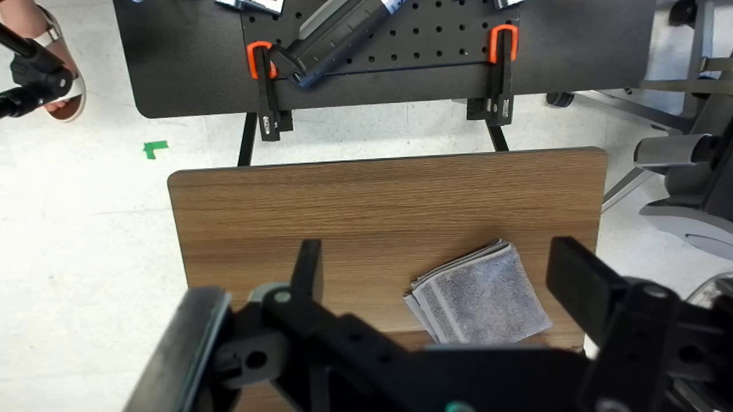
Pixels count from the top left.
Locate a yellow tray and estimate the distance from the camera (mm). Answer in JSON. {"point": null, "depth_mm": null}
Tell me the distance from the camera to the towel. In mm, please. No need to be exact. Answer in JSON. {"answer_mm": 667}
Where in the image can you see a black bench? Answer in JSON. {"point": [189, 63]}
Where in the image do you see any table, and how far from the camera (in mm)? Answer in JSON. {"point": [355, 201], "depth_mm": 628}
